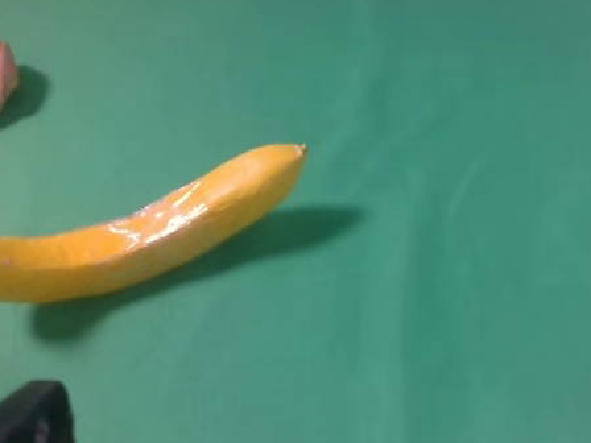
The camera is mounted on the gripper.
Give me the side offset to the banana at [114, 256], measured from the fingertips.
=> Left by 11.5 cm
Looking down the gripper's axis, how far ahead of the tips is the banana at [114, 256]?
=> 27.6 cm
